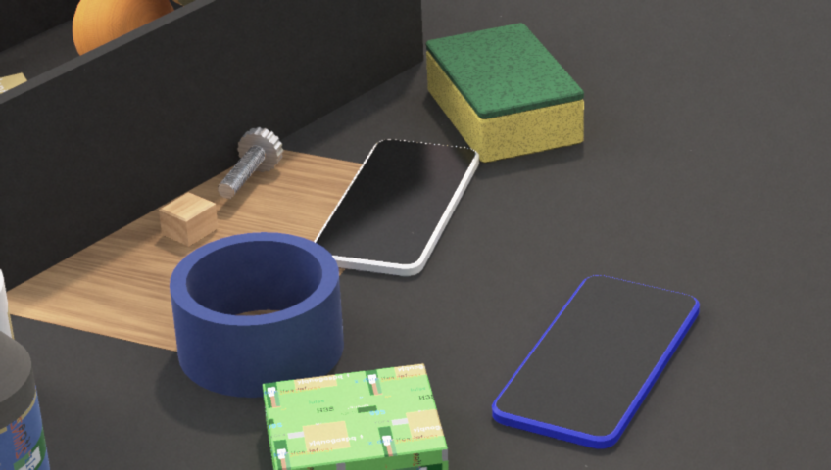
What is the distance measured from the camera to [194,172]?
1.317 metres

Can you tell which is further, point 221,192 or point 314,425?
point 221,192

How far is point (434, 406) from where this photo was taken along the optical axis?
3.507 ft

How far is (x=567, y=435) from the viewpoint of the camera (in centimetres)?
107.9

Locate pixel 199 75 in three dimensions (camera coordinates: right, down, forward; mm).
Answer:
(-136, -100, 1290)

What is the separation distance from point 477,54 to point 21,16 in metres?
0.350

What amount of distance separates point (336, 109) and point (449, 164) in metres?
0.121

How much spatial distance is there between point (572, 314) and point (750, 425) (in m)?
0.131

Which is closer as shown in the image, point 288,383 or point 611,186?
point 288,383

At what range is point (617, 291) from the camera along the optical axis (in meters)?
1.187

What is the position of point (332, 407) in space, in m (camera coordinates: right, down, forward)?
(-0.043, 0.090, 1.072)

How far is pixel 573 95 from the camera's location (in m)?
1.327

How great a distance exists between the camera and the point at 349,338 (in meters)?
1.172

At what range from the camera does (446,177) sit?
4.276ft

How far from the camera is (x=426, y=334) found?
117.2 cm

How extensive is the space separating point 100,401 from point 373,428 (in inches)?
6.67

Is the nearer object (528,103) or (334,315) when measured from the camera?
(334,315)
